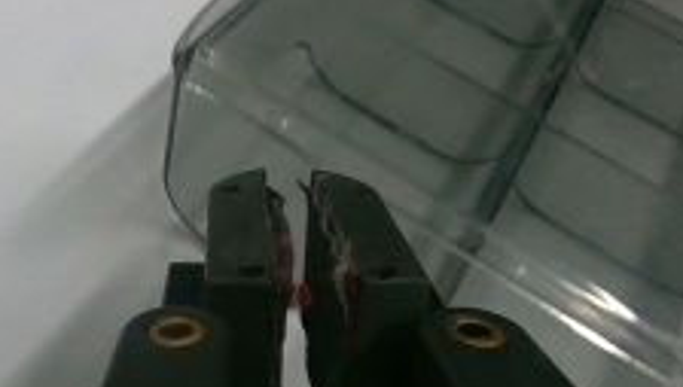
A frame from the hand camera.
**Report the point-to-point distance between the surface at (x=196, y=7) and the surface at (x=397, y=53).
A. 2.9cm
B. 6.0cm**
B

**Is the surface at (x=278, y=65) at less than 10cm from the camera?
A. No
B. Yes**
A

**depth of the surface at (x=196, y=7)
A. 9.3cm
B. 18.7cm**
B

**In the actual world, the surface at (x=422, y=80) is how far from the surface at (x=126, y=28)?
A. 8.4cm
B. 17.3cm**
A

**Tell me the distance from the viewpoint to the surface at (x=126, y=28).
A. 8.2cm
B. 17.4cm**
B

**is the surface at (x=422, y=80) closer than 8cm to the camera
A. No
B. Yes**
A

